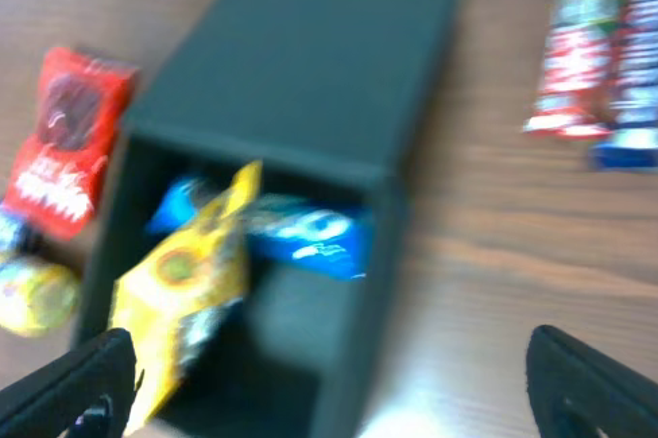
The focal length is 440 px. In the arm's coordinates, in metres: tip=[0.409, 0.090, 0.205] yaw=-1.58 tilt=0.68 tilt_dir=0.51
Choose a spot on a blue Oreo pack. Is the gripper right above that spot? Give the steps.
Blue Oreo pack: at (306, 235)
Going straight down, the gripper lands at: (447, 299)
Gap right in the picture ≈ -0.084 m
Gap up in the picture ≈ 0.041 m
Picture right, in the arm's axes = (cos(yaw), sin(yaw)) = (cos(-1.58), sin(-1.58)) = (-0.009, -1.000)
Picture up, in the arm's axes = (-sin(yaw), cos(yaw)) = (1.000, -0.009)
Move = gap right * picture right + gap up * picture up = -0.084 * (-0.009, -1.000) + 0.041 * (1.000, -0.009) = (0.042, 0.084) m
Target = tip + move = (0.409, 0.090) + (0.042, 0.084) = (0.451, 0.174) m
Distance to move = sqrt(0.042^2 + 0.084^2) = 0.094 m
Lined up (within 0.02 m)? 0.094 >= 0.02, so no
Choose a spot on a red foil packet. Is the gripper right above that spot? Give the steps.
Red foil packet: at (84, 82)
Going straight down, the gripper lands at: (447, 299)
Gap right in the picture ≈ -0.321 m
Gap up in the picture ≈ 0.190 m
Picture right, in the arm's axes = (cos(yaw), sin(yaw)) = (cos(-1.58), sin(-1.58)) = (-0.009, -1.000)
Picture up, in the arm's axes = (-sin(yaw), cos(yaw)) = (1.000, -0.009)
Move = gap right * picture right + gap up * picture up = -0.321 * (-0.009, -1.000) + 0.190 * (1.000, -0.009) = (0.193, 0.319) m
Target = tip + move = (0.409, 0.090) + (0.193, 0.319) = (0.602, 0.409) m
Distance to move = sqrt(0.193^2 + 0.319^2) = 0.373 m
Lined up (within 0.02 m)? 0.373 >= 0.02, so no
